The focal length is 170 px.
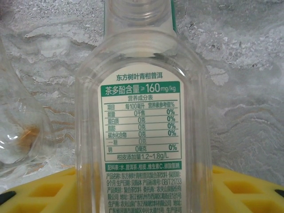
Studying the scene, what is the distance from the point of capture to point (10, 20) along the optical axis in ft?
0.460

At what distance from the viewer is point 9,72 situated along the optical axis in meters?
0.134

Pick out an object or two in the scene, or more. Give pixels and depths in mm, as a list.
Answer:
- green-and-white label (141, 111): 73 mm

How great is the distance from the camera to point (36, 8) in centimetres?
13.9

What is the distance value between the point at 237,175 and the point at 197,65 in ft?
0.250

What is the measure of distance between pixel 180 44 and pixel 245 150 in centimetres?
8.5

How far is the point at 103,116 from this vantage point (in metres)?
0.076

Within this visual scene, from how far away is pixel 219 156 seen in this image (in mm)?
113

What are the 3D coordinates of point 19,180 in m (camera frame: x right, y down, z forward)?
(-0.088, 0.053, 0.123)

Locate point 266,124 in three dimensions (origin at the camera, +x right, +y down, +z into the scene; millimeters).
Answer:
(82, 12, 113)

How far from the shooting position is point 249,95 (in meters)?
0.117

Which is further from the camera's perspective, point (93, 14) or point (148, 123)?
point (93, 14)

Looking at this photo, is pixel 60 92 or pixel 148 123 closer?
pixel 148 123

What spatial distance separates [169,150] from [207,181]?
0.074 ft

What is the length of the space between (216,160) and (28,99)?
0.464 feet

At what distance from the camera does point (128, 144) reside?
0.243 ft

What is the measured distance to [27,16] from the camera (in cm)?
13.9
